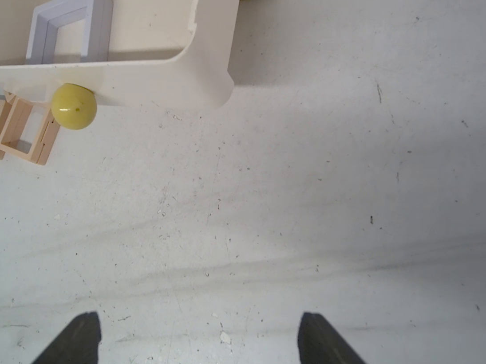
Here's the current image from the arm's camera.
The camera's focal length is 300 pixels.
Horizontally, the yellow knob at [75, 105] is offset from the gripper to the left.
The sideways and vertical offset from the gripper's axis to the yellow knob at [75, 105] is 8.1 cm left and 3.2 cm up.
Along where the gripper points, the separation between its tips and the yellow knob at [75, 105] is 12.3 cm.
